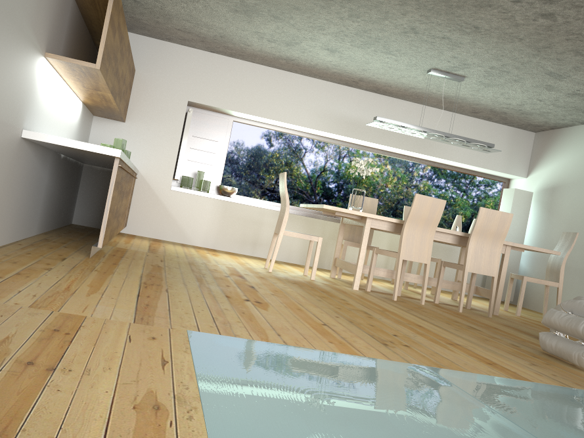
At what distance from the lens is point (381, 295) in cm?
572

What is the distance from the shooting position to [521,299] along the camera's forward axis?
21.0ft

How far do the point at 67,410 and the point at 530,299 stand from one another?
7.46 metres

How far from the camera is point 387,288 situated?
6.63 meters

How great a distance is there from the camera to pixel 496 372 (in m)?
2.91

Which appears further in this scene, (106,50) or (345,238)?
(345,238)

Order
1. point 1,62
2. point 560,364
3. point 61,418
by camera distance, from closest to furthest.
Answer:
point 61,418 < point 1,62 < point 560,364

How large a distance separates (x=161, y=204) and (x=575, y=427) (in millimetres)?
5840

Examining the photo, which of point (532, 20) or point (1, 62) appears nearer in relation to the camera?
point (1, 62)

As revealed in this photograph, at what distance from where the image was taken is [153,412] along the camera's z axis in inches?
57.7

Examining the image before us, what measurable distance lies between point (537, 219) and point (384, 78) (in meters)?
2.95

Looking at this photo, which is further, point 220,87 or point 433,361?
point 220,87

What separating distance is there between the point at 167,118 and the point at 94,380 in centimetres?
597

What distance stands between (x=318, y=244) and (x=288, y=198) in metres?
0.56

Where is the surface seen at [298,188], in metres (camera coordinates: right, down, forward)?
(0.09, -0.42, 8.10)

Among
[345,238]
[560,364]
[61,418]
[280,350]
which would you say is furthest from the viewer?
[345,238]

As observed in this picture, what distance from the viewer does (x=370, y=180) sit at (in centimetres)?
832

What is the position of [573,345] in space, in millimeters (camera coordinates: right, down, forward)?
(1704, 767, 3581)

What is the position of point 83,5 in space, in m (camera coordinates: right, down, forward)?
(-1.73, -1.78, 4.77)

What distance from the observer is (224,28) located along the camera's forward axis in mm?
6253

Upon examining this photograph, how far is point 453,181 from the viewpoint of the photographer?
8.61 metres

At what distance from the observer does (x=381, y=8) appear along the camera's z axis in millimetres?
4904

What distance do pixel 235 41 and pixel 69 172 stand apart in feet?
7.77
